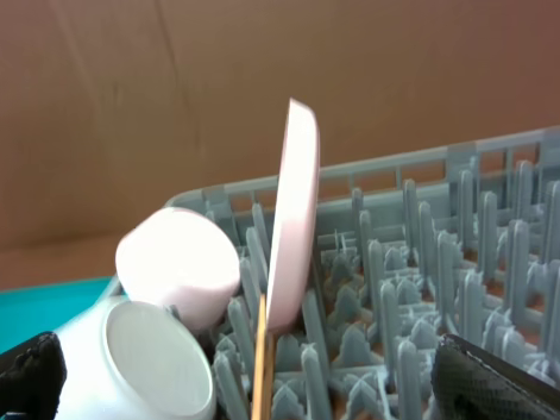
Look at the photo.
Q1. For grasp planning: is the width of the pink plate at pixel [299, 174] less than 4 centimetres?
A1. yes

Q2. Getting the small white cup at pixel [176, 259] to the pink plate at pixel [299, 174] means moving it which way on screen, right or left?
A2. right

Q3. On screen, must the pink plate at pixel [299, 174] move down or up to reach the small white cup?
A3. down

